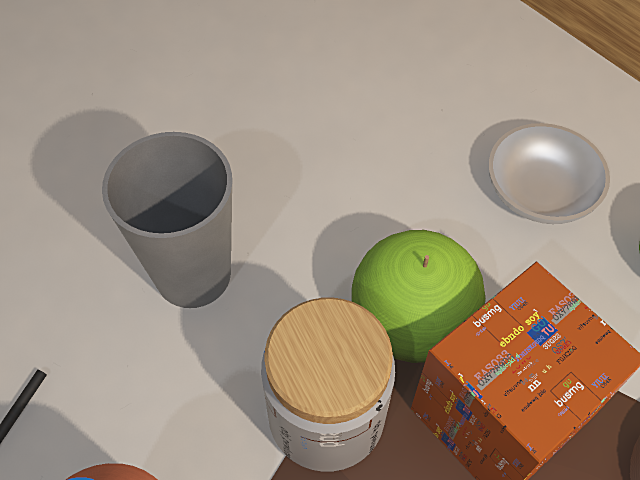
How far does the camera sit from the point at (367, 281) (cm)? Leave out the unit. 46.1
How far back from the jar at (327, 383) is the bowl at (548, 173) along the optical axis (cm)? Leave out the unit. 18.5
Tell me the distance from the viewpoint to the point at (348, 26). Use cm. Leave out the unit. 65.8
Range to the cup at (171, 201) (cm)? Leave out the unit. 50.5
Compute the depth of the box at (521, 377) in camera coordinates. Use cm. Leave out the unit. 39.7
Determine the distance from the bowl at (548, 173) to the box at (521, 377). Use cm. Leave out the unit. 22.3
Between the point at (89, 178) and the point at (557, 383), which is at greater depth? point at (89, 178)
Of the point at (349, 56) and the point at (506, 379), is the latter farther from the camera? no
